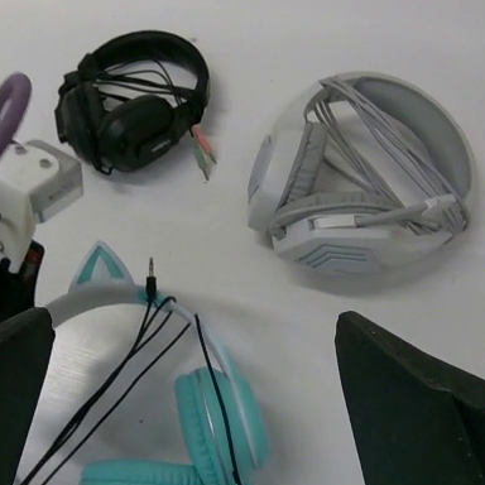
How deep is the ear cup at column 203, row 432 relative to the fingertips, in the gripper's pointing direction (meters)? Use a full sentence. The axial distance from the jaws to the ear cup at column 203, row 432 is 0.041 meters.
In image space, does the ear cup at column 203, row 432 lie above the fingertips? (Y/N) N.
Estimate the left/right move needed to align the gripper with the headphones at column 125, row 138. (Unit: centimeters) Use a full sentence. Lining my fingers up with the headphones at column 125, row 138 takes a sideways move of 8.1 centimeters left.
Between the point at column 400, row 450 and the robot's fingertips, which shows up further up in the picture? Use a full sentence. The robot's fingertips are further up in the picture.
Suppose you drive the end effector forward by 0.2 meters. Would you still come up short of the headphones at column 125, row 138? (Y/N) Y
